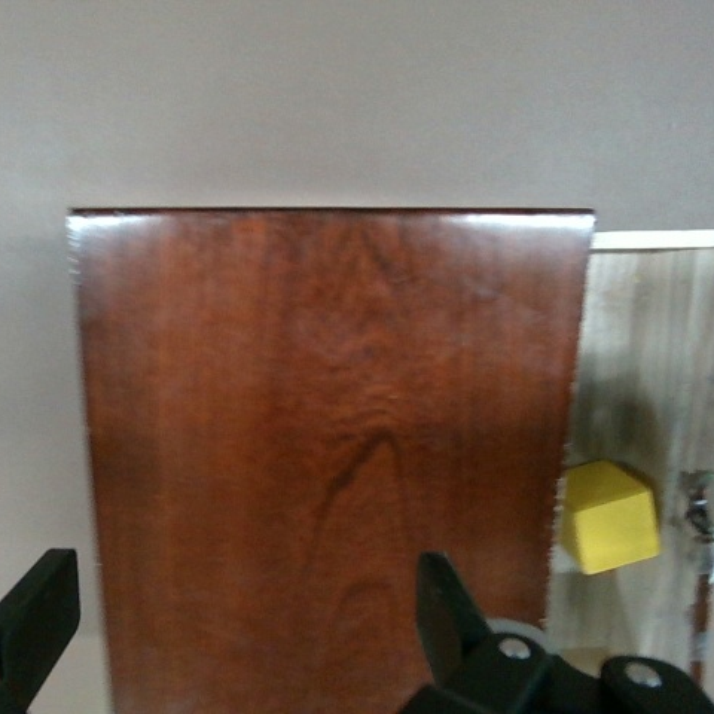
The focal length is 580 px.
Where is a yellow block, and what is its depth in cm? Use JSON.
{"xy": [610, 524], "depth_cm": 36.0}
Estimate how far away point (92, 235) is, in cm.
28.1
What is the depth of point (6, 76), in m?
0.46
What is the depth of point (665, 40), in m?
0.46
